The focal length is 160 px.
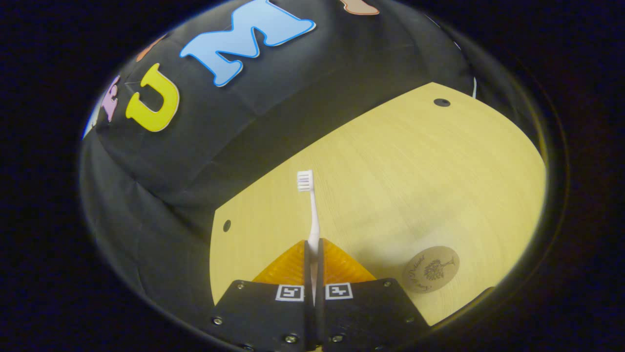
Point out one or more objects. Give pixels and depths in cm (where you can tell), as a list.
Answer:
- round wooden coaster (430, 269)
- toothbrush (312, 215)
- desktop (415, 186): 25.9 cm

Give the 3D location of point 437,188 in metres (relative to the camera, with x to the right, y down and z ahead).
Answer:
(0.234, 0.018, 0.227)

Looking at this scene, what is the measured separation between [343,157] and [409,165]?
0.590ft

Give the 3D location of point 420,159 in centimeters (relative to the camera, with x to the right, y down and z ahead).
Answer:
(23.2, -5.0, 28.0)

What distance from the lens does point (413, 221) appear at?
225 mm

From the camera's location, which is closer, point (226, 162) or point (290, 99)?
point (290, 99)

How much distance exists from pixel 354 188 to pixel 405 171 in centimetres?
12.3

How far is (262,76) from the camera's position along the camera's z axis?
330mm

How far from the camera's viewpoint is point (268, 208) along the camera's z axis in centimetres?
46.4

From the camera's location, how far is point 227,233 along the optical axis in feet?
1.661

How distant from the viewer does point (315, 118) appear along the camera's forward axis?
47.1 cm

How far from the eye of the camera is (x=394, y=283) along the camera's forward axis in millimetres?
62

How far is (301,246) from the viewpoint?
133mm

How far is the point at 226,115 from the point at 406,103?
58.6cm

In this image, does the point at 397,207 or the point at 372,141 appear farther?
the point at 372,141

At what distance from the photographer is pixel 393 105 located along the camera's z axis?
0.427 meters

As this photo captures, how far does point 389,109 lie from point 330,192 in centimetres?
37.2

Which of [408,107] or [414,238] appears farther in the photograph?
[408,107]
